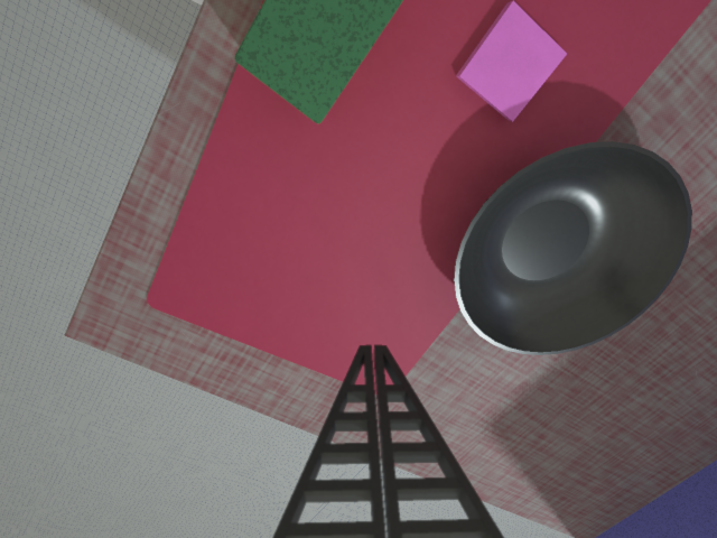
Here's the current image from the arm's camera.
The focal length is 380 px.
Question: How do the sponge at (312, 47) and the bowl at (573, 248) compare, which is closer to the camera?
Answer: the sponge

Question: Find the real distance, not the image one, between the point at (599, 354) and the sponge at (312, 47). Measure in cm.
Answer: 37.4 cm

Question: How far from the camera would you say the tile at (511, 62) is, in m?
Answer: 0.243 m

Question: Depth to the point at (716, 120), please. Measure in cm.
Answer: 27.9 cm

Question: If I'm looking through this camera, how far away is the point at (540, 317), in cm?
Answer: 32.8 cm

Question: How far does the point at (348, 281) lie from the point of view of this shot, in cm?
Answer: 32.0 cm

